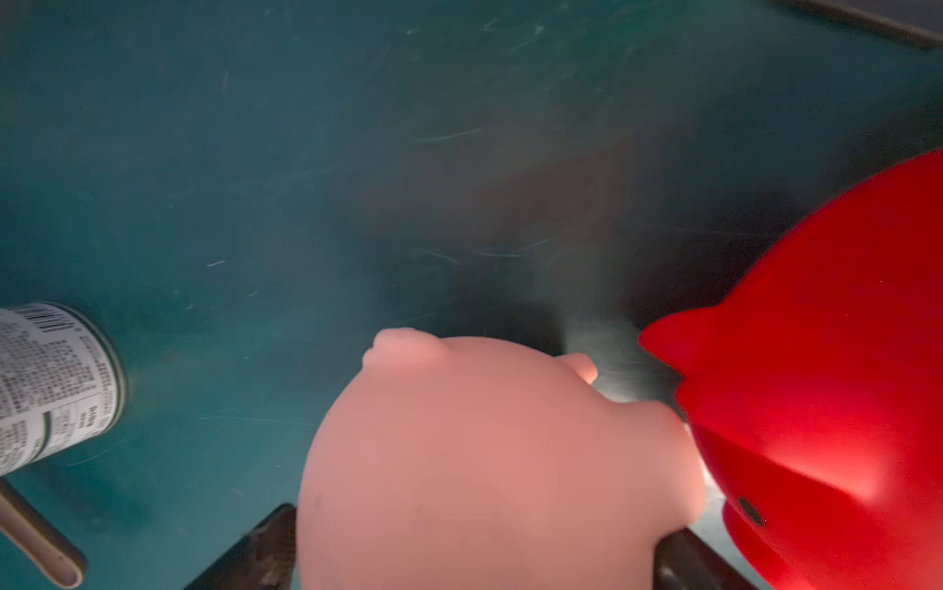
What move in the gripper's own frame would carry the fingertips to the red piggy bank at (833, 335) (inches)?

3.0 right, 2.0 up and 0.1 back

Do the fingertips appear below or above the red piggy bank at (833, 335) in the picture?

below

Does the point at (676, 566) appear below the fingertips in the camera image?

yes

